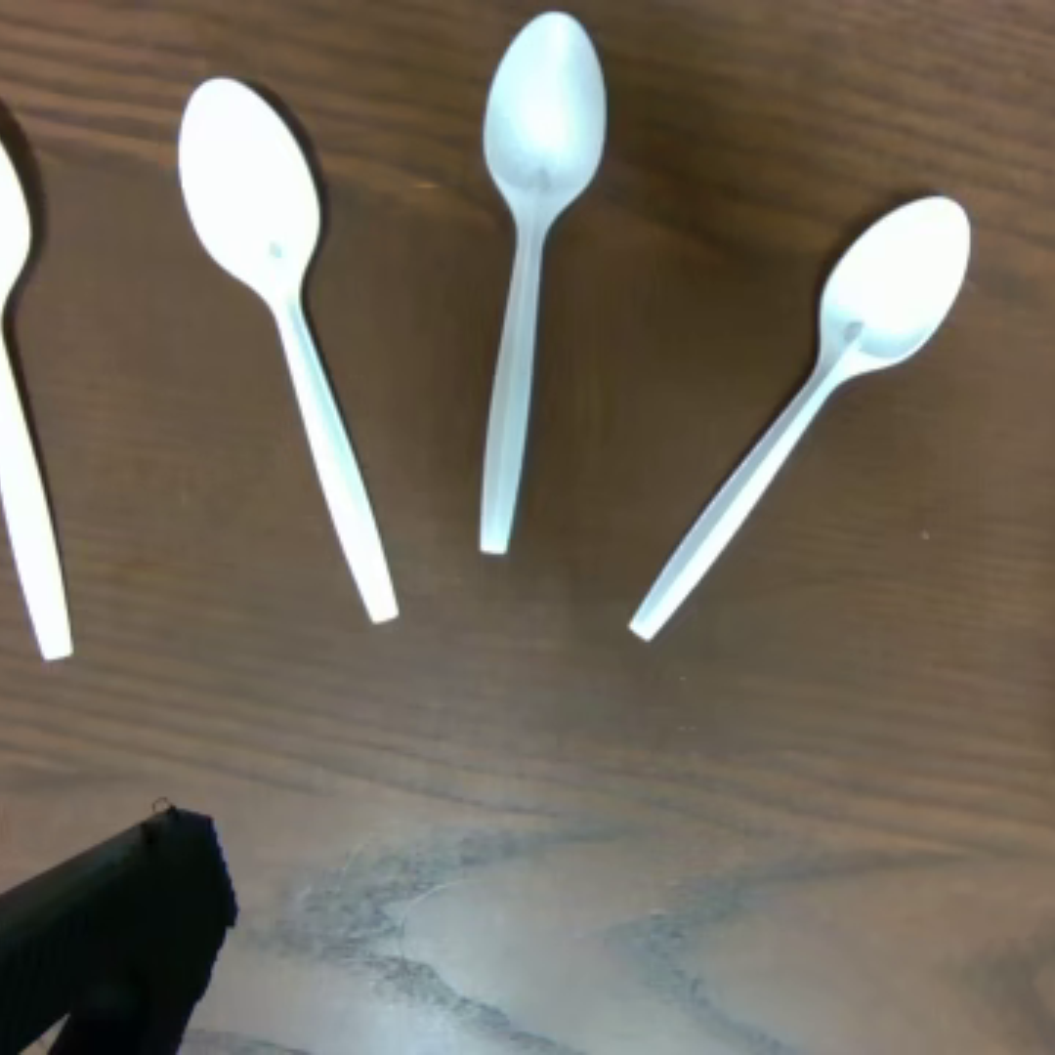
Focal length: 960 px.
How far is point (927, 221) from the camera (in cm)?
30.4
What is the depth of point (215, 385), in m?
0.288
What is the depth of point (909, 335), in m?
0.305
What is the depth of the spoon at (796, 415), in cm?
30.6
